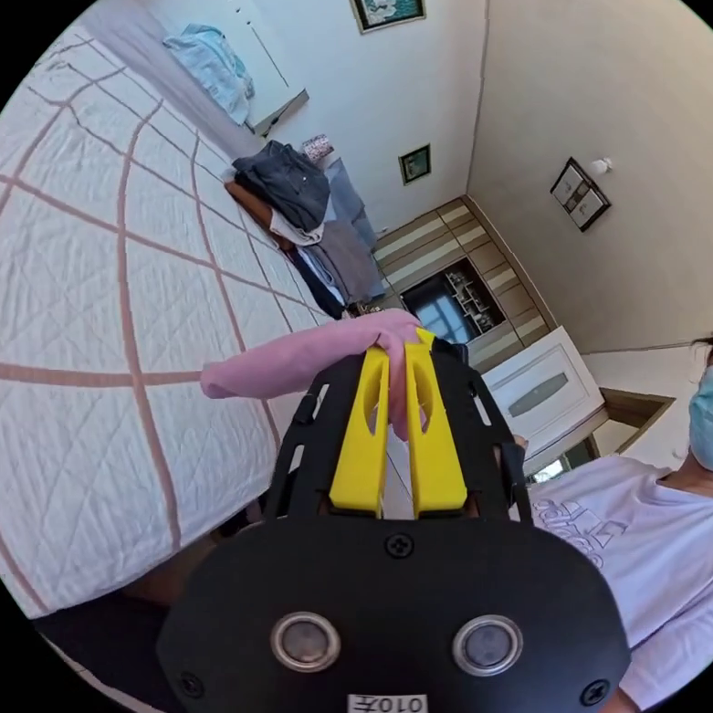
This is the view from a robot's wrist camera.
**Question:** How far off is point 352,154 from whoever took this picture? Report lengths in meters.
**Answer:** Looks like 2.379 m.

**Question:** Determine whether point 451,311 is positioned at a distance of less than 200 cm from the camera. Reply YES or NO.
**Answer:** NO

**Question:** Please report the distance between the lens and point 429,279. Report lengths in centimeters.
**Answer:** Roughly 413.3 cm.

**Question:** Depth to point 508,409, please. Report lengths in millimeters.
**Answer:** The depth is 2166 mm.

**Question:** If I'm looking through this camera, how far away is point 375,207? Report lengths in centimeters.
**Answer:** 343.6 cm from the camera.

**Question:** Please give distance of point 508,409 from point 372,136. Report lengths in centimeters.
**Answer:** Approximately 326.5 cm.

